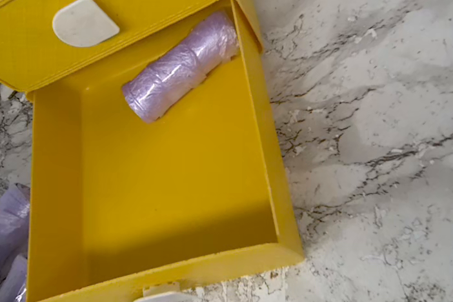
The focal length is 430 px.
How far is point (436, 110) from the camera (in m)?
0.28
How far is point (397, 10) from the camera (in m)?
0.32
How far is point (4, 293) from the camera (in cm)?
35.1
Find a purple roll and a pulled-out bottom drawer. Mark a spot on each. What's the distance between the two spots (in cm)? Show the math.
Purple roll: pixel (183, 67), depth ≈ 33.3 cm
Pulled-out bottom drawer: pixel (161, 201), depth ≈ 34.1 cm
Gap across the image ≈ 9.9 cm
Depth gap = 34.1 - 33.3 = 0.8 cm
Straight-line distance = √(gap across the image² + depth gap²) = √(9.9² + 0.8²) = 9.9 cm
